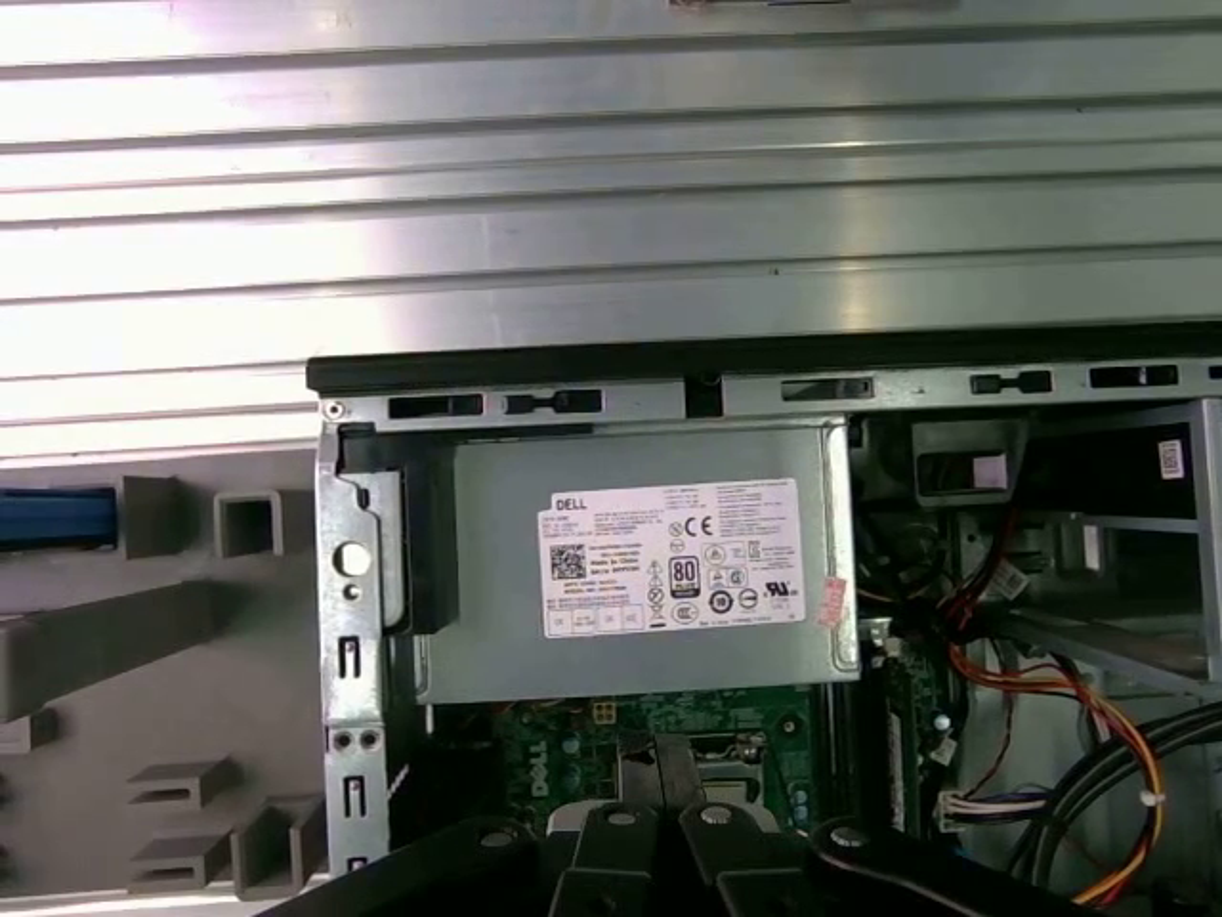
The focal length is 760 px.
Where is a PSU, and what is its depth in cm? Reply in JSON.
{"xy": [642, 572], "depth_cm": 22.3}
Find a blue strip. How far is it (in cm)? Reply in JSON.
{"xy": [60, 518], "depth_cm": 30.2}
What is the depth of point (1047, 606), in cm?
35.6
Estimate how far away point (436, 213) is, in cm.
38.6
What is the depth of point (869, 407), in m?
0.217
